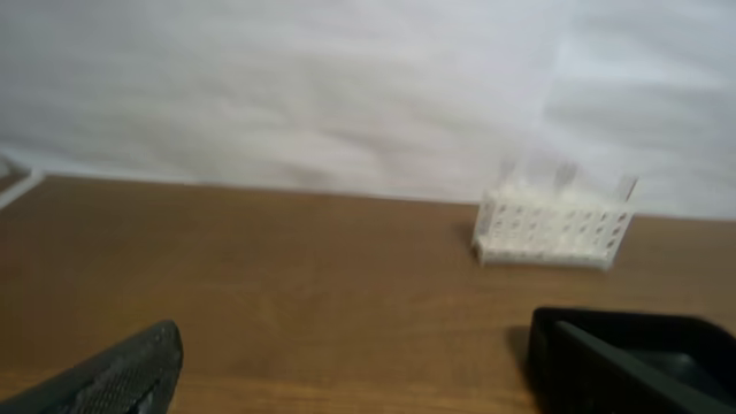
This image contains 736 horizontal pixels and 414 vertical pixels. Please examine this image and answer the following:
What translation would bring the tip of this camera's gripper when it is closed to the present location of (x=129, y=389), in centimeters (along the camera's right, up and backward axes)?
(-4.9, -0.3, 1.8)

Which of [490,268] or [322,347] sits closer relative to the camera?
[322,347]

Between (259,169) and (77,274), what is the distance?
0.301 metres

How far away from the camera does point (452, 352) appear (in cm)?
34.7

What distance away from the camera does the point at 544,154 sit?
0.617 metres

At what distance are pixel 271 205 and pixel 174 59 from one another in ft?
0.858

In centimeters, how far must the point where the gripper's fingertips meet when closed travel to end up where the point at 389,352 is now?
26.4

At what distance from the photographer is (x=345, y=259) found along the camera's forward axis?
47.2 cm

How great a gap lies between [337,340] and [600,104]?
1.783 ft

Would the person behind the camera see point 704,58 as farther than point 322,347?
Yes

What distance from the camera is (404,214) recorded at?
0.595 meters

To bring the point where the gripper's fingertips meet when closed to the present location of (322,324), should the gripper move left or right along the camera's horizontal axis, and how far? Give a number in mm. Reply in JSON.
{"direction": "left", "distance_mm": 38}

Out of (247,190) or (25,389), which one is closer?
(25,389)

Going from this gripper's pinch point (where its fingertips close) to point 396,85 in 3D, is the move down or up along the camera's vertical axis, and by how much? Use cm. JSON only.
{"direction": "up", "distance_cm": 22.3}

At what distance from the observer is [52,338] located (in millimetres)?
326

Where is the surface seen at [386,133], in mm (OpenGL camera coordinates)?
(41, 120, -603)

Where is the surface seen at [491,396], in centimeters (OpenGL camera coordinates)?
(10.8, -15.6, -30.8)

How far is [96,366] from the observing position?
71mm

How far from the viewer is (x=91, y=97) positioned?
22.87 inches

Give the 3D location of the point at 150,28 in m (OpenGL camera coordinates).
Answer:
(-0.306, 0.261, -0.534)

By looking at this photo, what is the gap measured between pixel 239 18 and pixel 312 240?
1.094 ft

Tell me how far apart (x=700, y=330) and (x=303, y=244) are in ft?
1.404

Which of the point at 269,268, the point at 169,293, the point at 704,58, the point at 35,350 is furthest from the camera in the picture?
the point at 704,58

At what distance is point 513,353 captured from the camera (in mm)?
352

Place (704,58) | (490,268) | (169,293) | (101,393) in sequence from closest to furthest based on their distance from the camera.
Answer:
(101,393) < (169,293) < (490,268) < (704,58)

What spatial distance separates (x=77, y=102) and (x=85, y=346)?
0.444 meters

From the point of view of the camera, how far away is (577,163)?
62.4 cm
